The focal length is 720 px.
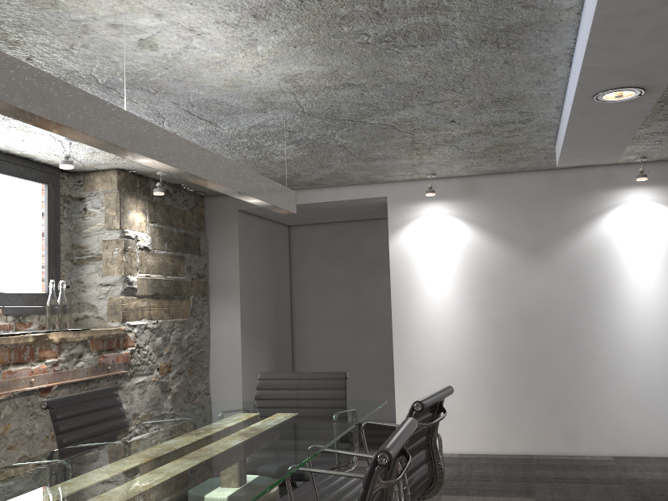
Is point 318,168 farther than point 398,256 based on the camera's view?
No

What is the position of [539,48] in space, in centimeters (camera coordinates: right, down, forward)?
(81, -80, 282)

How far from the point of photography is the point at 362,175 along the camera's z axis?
17.9ft

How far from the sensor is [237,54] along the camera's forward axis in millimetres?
2789

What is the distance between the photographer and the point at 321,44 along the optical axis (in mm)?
2716

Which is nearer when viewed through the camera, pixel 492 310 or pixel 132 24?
pixel 132 24

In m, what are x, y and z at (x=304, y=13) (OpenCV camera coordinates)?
(-0.10, -0.80, 2.42)

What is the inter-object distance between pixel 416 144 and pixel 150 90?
5.98 ft

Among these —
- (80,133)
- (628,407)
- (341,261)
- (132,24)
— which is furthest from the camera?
(341,261)

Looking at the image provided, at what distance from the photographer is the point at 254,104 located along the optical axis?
3.48 m

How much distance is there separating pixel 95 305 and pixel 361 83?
2.64m

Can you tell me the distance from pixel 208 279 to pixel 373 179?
5.49 ft

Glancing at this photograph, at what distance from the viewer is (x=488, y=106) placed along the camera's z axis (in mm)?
3643

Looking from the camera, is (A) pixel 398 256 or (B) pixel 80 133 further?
(A) pixel 398 256

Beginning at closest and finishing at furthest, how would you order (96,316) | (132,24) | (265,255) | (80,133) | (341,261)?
1. (80,133)
2. (132,24)
3. (96,316)
4. (265,255)
5. (341,261)

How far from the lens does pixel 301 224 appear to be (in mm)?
7343

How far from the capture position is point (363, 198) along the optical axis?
5.83m

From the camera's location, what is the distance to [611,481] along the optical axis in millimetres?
4514

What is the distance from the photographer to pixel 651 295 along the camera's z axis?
5224 mm

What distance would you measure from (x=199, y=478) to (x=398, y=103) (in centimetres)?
219

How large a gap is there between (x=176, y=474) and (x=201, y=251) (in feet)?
13.5

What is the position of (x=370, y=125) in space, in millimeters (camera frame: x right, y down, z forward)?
(201, -689, 3955)

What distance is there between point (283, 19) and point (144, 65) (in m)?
0.73
